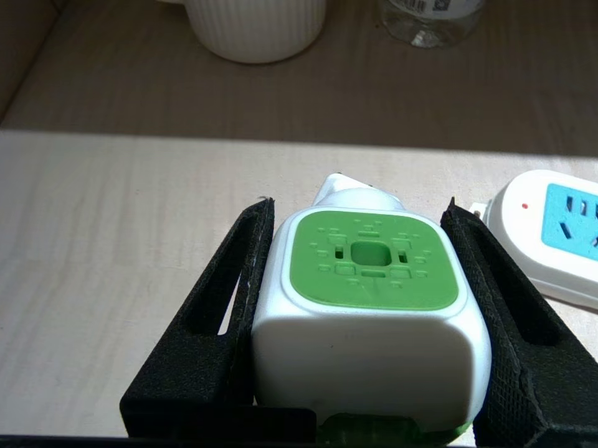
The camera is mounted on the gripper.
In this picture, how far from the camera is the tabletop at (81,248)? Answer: ~21.0 centimetres
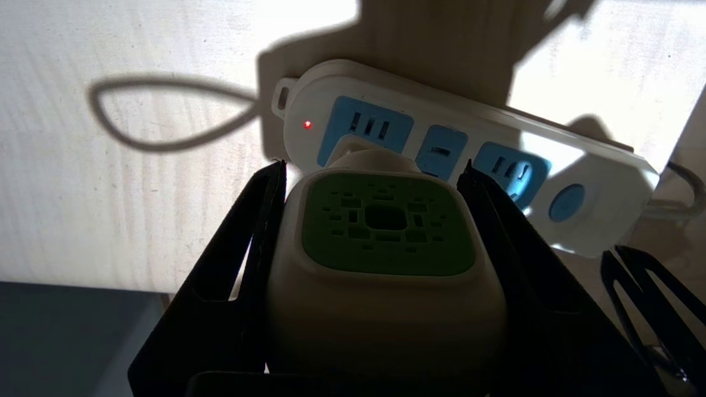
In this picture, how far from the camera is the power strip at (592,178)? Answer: ~19.4 centimetres
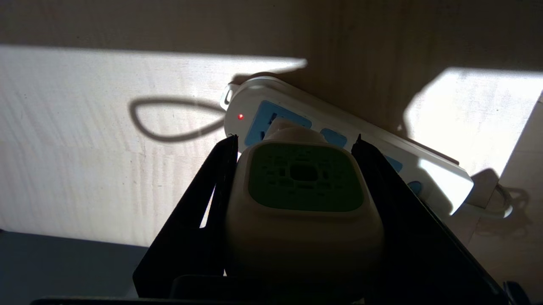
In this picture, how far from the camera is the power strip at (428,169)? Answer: ~19.3 centimetres
